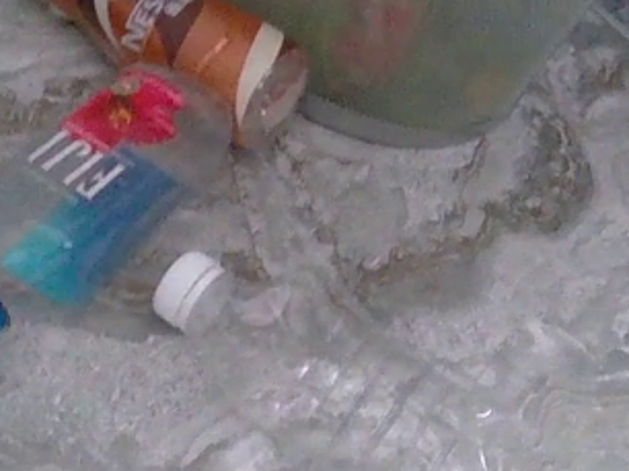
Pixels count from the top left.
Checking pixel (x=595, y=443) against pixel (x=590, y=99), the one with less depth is pixel (x=595, y=443).
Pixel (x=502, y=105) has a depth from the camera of 0.46 metres.
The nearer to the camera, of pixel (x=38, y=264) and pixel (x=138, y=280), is pixel (x=38, y=264).
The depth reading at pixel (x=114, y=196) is 0.32 metres.
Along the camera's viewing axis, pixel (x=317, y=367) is 0.36 metres out.
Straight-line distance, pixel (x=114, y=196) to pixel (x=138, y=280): 0.05 metres.
